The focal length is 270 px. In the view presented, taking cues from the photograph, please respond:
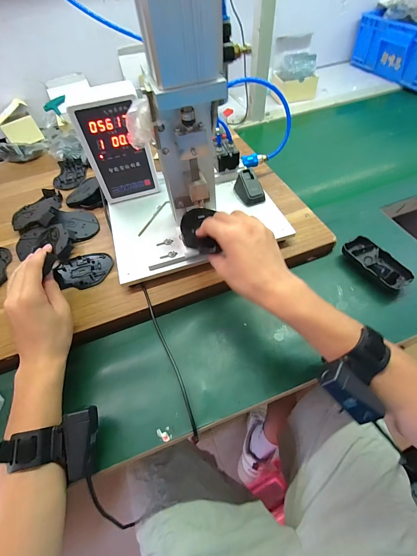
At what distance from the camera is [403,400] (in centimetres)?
27.8

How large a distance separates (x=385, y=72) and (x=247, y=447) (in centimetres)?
132.4

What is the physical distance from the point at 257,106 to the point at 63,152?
0.554 metres

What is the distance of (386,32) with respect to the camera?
0.853m

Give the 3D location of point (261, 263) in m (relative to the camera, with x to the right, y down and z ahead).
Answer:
(0.062, -0.017, 0.309)

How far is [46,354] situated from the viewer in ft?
1.074

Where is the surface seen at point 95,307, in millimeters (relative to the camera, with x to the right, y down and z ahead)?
(-181, 47, 428)

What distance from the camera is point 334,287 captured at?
0.450m

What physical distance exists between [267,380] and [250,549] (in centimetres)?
24.5

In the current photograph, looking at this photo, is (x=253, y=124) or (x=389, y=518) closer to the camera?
(x=389, y=518)

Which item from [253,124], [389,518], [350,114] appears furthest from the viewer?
[350,114]

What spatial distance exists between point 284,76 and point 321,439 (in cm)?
99.3

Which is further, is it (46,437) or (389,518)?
(389,518)

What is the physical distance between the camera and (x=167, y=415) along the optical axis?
0.351m

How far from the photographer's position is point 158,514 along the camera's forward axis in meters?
0.402

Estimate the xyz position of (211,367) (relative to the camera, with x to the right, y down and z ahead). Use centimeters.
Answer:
(0.4, 13.0, 38.5)

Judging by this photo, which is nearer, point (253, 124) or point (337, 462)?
point (337, 462)

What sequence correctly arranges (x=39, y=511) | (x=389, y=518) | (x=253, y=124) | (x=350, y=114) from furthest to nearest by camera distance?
1. (x=350, y=114)
2. (x=253, y=124)
3. (x=389, y=518)
4. (x=39, y=511)

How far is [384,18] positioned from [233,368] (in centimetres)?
118.5

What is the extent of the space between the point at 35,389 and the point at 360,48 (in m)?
1.379

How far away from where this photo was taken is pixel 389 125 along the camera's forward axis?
3.314 ft

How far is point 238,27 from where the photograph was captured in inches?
26.79

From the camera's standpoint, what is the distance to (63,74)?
0.786 metres
